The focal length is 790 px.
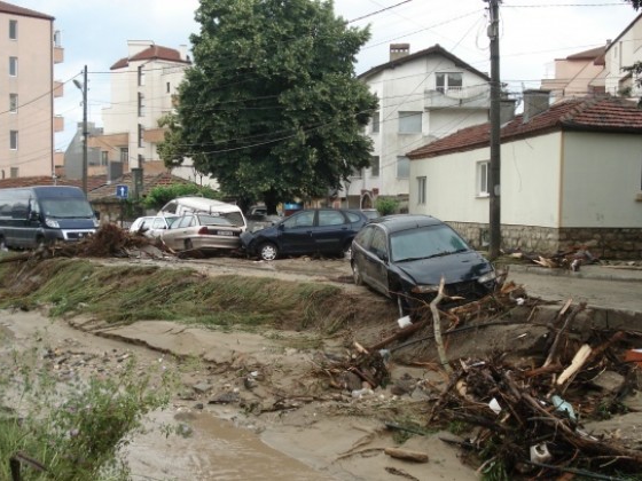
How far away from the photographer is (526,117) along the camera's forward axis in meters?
24.3

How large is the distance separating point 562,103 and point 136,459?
19742 mm

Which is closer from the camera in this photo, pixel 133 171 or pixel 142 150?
pixel 133 171

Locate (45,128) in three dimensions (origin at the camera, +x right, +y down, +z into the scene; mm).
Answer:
(-22451, -9102, 63867)

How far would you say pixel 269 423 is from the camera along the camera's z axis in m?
9.24

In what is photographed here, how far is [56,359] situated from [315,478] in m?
6.91

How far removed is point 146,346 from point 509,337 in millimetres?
6364

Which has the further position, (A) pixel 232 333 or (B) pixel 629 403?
(A) pixel 232 333

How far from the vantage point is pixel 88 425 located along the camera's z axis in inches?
200

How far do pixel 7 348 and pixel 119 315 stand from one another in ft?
18.7

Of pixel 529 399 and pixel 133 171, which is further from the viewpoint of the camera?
pixel 133 171

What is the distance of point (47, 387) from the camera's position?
19.3ft

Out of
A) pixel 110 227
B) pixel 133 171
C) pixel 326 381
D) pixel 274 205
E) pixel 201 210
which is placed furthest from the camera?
pixel 133 171

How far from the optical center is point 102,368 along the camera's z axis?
12.2m

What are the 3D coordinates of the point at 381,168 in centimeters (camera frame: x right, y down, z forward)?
(402, -478, 5261)

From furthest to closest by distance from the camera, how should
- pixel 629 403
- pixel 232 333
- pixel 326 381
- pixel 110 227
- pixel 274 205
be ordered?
pixel 274 205
pixel 110 227
pixel 232 333
pixel 326 381
pixel 629 403

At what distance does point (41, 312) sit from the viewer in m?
17.9

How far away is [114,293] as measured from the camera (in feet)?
57.0

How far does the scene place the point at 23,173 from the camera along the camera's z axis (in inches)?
2505

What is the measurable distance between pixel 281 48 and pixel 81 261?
15402 millimetres

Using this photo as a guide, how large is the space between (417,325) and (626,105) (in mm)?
14276

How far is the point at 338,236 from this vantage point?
23.4 meters

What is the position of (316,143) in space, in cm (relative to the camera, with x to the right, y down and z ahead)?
(-17, -409, 3325)
